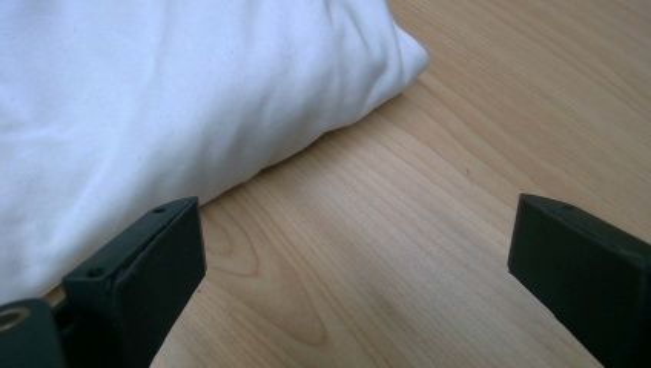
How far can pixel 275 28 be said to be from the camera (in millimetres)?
123

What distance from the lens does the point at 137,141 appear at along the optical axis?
10.6cm

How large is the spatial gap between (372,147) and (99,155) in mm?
112

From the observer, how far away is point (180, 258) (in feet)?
0.25

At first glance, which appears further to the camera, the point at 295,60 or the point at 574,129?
the point at 574,129

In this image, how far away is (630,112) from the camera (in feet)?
0.63

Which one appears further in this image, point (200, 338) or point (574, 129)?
point (574, 129)

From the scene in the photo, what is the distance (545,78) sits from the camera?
19.7 cm

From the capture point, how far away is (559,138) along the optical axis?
0.18m

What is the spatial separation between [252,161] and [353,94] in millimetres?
51

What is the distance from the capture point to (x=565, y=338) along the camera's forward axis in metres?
0.14

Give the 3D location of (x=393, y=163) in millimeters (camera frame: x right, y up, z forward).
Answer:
(34, 10, 161)

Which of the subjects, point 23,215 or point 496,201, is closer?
point 23,215

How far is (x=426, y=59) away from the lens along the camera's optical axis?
0.519 feet

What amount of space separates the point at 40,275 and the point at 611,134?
0.27m

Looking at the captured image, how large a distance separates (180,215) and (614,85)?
0.832 feet

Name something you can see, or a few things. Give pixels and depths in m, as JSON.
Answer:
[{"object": "cloth", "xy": [168, 92], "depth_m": 0.110}]

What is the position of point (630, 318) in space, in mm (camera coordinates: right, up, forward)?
(55, -24, 60)
